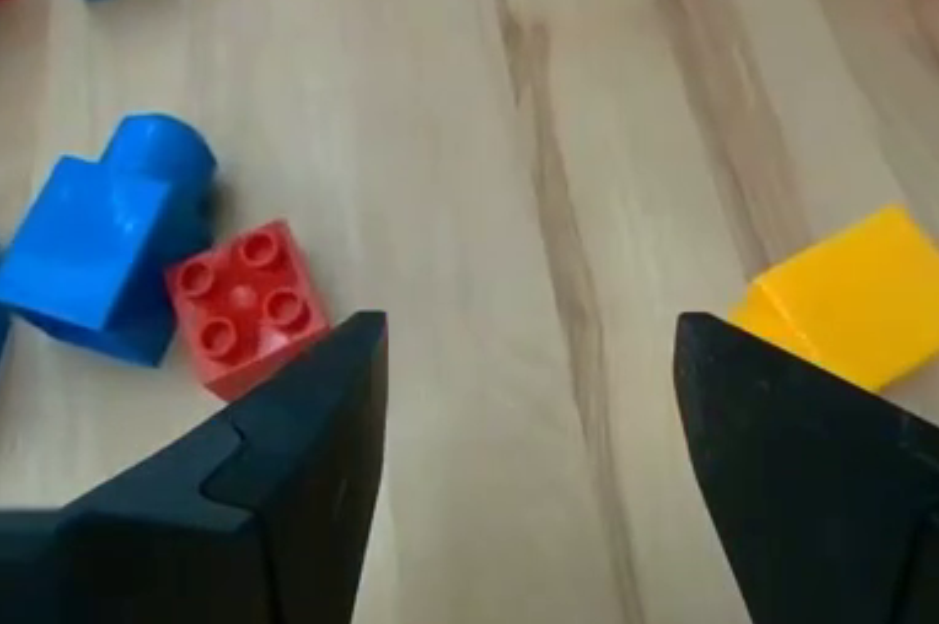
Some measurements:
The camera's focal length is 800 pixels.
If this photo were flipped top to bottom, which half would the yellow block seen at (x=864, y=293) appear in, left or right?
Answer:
right
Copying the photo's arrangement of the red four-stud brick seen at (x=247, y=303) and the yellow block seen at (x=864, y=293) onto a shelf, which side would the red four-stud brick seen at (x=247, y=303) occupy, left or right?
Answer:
left
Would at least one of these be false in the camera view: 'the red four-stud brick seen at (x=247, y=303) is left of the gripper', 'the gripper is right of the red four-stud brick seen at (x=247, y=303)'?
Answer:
no
